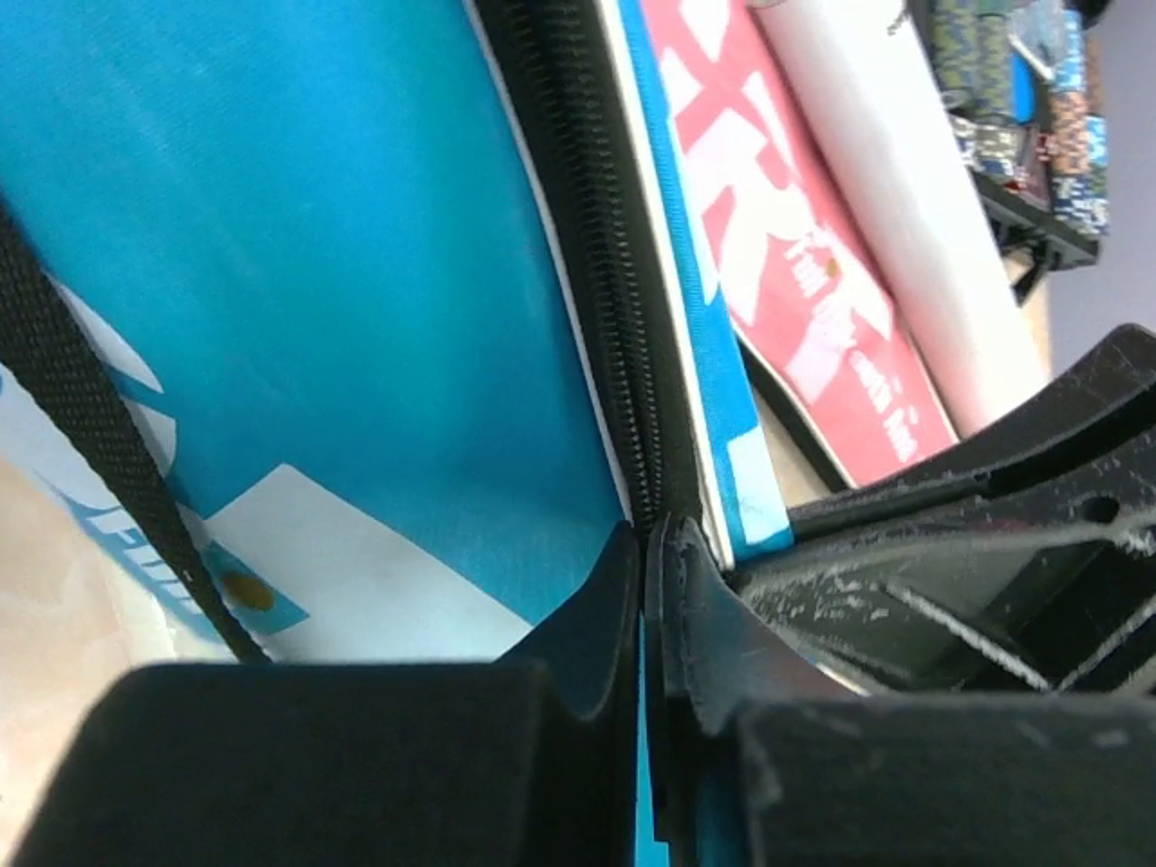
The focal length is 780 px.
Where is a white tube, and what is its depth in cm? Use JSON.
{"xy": [842, 44], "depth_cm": 37.4}
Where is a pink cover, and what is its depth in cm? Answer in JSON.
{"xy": [810, 302], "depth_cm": 41.7}
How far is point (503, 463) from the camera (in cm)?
14.5
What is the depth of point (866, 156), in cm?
41.3
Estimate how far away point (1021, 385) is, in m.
0.516
